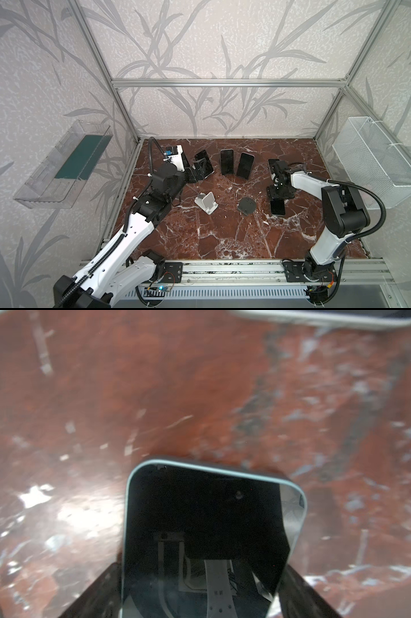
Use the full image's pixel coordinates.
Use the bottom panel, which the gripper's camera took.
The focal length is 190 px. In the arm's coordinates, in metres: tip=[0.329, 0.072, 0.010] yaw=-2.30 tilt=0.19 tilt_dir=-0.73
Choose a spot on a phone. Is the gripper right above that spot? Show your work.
Phone: pixel (205, 527)
Where the gripper would land: (194, 572)
Gap right in the image ≈ 0.005 m
Gap up in the image ≈ 0.025 m
Image right, in the arm's axes = (cos(yaw), sin(yaw)) = (cos(-2.30), sin(-2.30)) = (-0.666, -0.746)
Image up, in the arm's axes = (-sin(yaw), cos(yaw)) = (0.746, -0.666)
Move = gap right × image right + gap up × image up = 0.005 × (-0.666, -0.746) + 0.025 × (0.746, -0.666) = (0.015, -0.020) m
New position = tip + move = (0.329, 0.072) + (0.015, -0.020) = (0.344, 0.052) m
Distance to move = √(0.015² + (-0.020)²) = 0.025 m
Lined up (within 0.02 m)? 0.025 ≥ 0.02, so no
